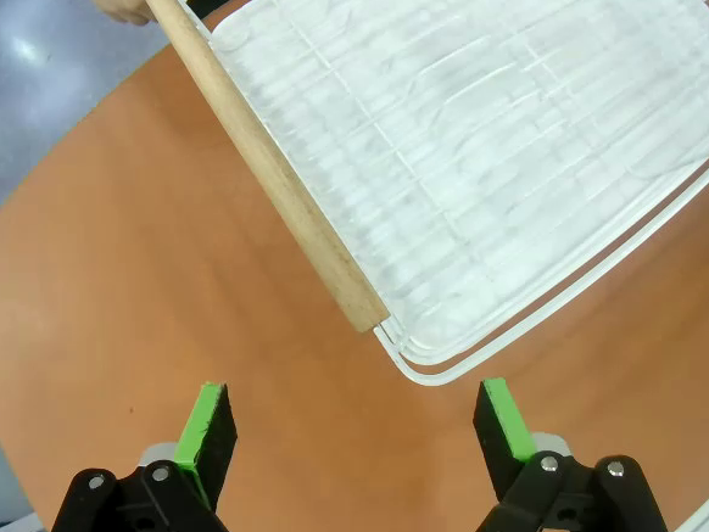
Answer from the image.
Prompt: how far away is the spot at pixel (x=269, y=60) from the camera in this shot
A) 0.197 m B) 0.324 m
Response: B

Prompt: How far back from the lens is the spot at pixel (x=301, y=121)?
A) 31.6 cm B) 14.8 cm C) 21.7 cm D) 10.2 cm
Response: A

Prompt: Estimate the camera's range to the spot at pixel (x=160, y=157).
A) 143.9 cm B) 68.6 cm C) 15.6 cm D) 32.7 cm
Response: D

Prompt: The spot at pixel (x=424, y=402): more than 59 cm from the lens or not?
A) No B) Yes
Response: A

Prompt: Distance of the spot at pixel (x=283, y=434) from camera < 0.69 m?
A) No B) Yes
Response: B

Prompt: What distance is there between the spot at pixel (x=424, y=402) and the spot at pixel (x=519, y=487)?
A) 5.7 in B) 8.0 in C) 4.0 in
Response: B

